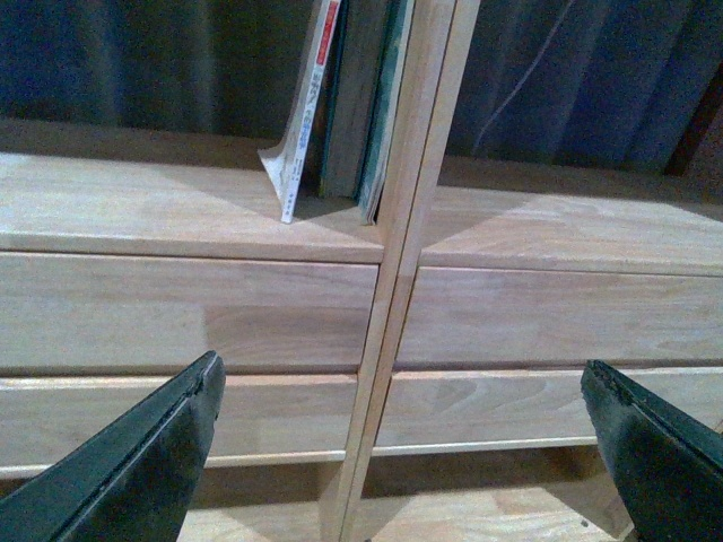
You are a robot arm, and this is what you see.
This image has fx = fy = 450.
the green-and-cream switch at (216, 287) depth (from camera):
Not in this picture
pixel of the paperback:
(307, 107)
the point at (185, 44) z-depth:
63 centimetres
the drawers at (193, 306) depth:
43 centimetres
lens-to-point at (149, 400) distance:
8 centimetres
